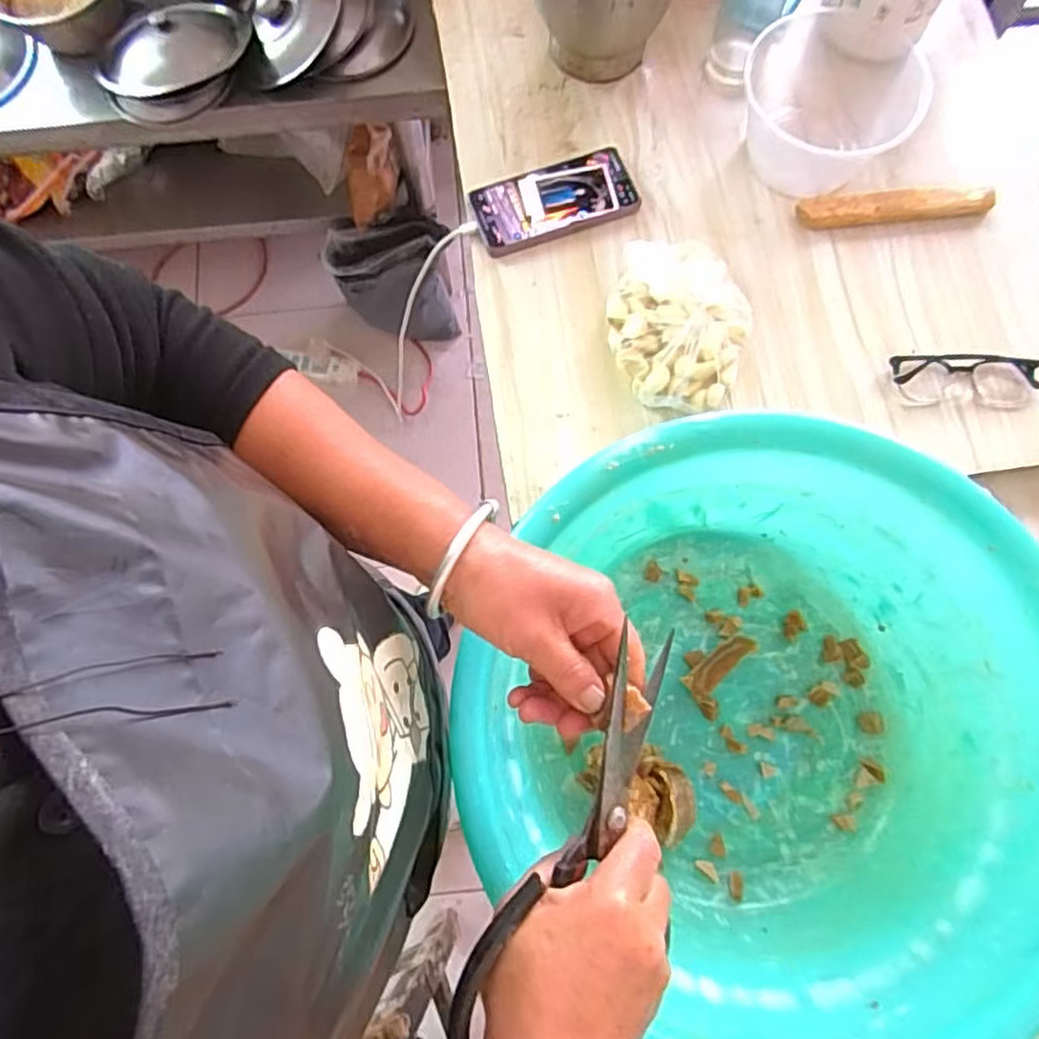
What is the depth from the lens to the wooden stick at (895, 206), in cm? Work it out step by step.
Opposite edges: (795, 215), (995, 200)
Actual span across the view ≈ 19.7 cm
Span in pixels = √((995 − 795)² + (215 − 200)²) = 201 px
Focal length ≈ 680 px
Distance from the camera = focal length × actual span / span in pixels = 680 × 19.7 / 201 = 66.6 cm
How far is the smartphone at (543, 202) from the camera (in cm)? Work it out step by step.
Opposite edges: (476, 226), (630, 174)
Actual span across the view ≈ 16.1 cm
Span in pixels = √((630 − 476)² + (226 − 174)²) = 163 px
Distance from the camera = focal length × actual span / span in pixels = 680 × 16.1 / 163 = 67.2 cm
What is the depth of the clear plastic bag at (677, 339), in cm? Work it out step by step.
Opposite edges: (677, 242), (677, 414)
Actual span across the view ≈ 15.7 cm
Span in pixels = 414 − 242 = 172 px
Distance from the camera = focal length × actual span / span in pixels = 680 × 15.7 / 172 = 62.1 cm
